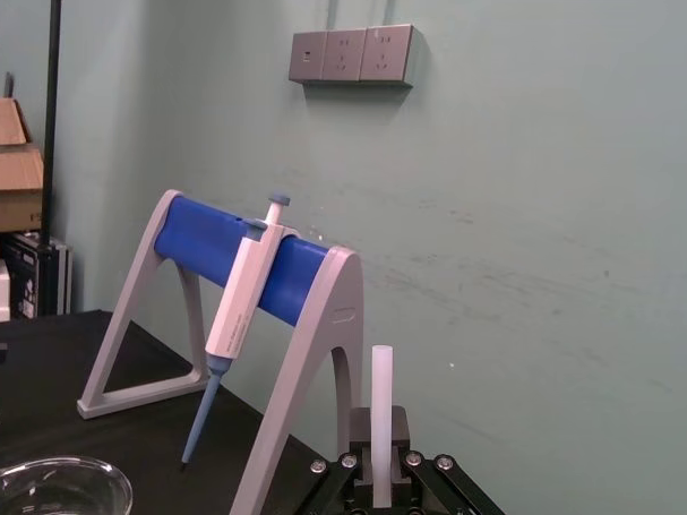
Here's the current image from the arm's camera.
greater camera distance (the spot at pixel column 621, row 316, the spot at pixel column 96, row 194) ... The spot at pixel column 96, row 194.
Euclidean distance the spot at pixel column 264, row 200 to the spot at pixel column 96, row 194 ... 0.83m.
depth at the spot at pixel column 477, row 279 ... 0.69m.
the spot at pixel column 264, row 200 depth ... 0.98m.
closest between the spot at pixel column 161, row 154 and the spot at pixel column 611, row 291 ... The spot at pixel column 611, row 291.
real distance the spot at pixel column 161, row 154 to the spot at pixel column 611, row 291 ... 1.13m.
estimated depth of the spot at pixel column 199, row 95 ... 1.11m.
